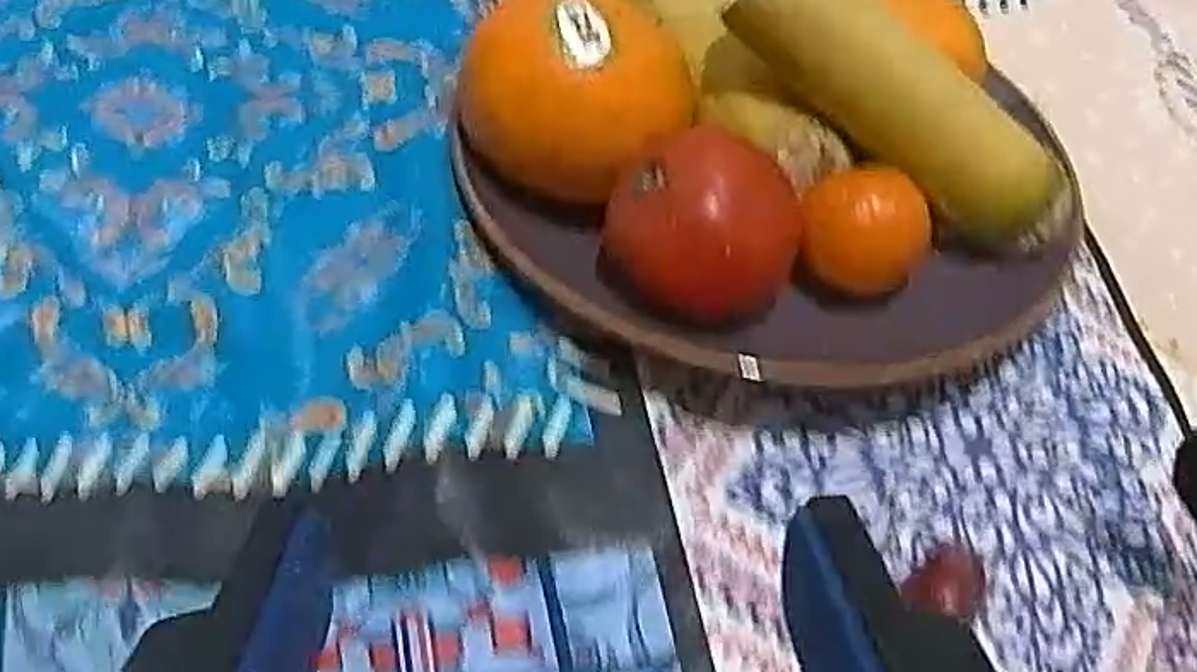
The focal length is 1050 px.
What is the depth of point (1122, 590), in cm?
24.0
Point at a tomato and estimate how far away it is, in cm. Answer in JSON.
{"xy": [700, 223], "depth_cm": 24.6}
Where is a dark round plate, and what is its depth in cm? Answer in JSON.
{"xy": [833, 334], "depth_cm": 27.3}
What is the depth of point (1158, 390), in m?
0.28
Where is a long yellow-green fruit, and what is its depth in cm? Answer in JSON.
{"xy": [893, 89], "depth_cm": 27.3}
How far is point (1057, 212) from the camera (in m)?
0.28
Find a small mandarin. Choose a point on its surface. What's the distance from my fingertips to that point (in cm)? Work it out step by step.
Where the fingertips would meet: pixel (560, 529), depth ≈ 13.1 cm
Small mandarin: pixel (862, 226), depth ≈ 26.6 cm
Ahead = object depth - fingertip depth = 26.6 - 13.1 = 13.5 cm
Right of the fingertips ≈ 7.8 cm
Down from the fingertips ≈ -4.2 cm
Total distance = √(ahead² + right² + down²) = √(13.5² + 7.8² + (-4.2)²) = 16.1 cm
